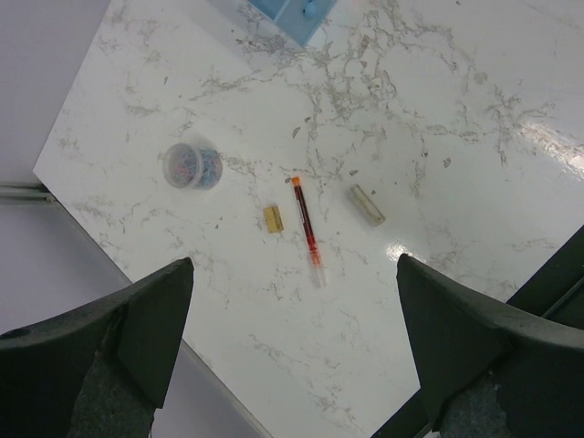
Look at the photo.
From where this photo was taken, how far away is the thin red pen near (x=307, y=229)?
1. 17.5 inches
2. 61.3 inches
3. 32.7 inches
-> 1. 17.5 inches
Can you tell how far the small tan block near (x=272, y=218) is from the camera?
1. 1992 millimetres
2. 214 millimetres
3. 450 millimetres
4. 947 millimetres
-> 3. 450 millimetres
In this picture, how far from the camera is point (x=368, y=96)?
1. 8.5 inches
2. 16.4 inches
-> 2. 16.4 inches
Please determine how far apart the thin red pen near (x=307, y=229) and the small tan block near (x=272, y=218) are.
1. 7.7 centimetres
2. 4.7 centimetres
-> 2. 4.7 centimetres
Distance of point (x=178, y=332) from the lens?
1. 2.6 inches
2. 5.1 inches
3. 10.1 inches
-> 2. 5.1 inches
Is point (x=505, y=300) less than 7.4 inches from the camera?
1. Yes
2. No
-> 2. No
